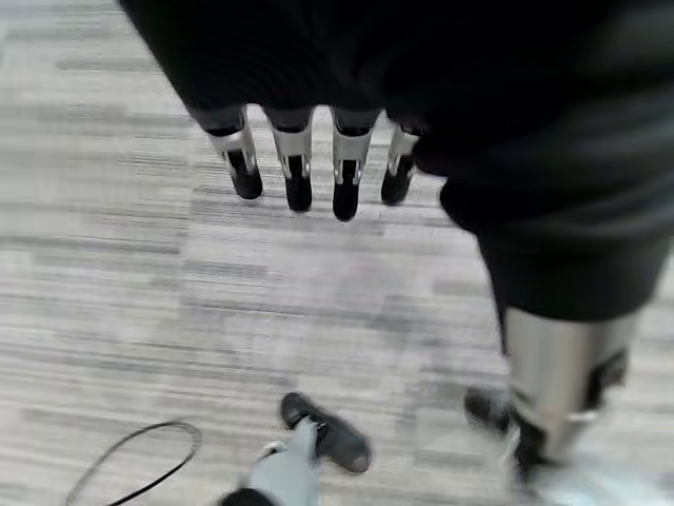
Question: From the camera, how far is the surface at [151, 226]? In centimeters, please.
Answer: around 67.0 cm

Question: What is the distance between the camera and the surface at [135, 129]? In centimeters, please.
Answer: around 67.8 cm

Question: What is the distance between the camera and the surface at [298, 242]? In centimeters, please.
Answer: around 65.1 cm

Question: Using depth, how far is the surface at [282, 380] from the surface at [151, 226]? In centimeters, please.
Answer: around 40.8 cm

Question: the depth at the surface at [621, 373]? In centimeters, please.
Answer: around 13.3 cm

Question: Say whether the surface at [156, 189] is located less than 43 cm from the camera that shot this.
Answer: no

